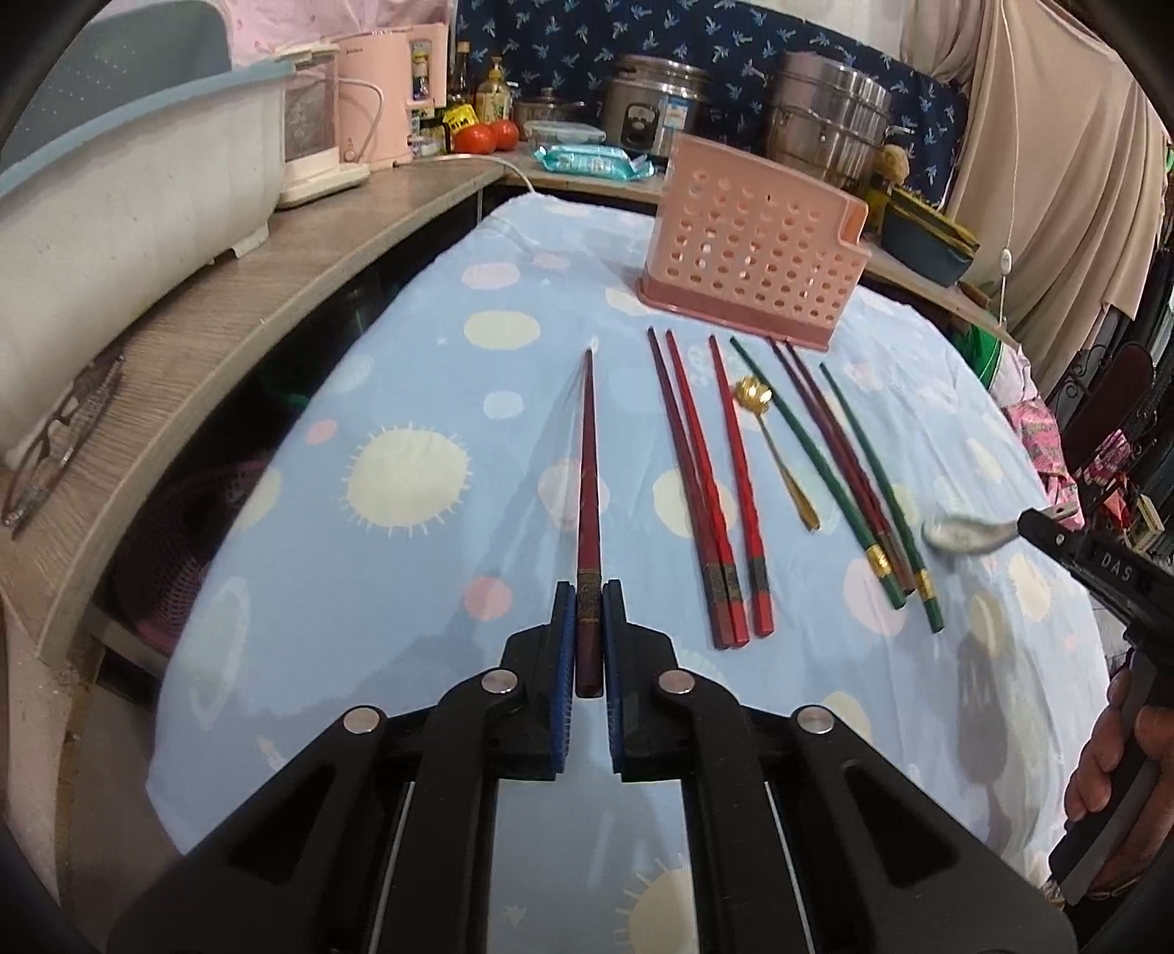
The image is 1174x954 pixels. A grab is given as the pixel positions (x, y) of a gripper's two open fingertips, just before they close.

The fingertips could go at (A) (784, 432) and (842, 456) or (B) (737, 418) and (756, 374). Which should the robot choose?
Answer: B

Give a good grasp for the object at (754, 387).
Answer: [[721, 381], [780, 411]]

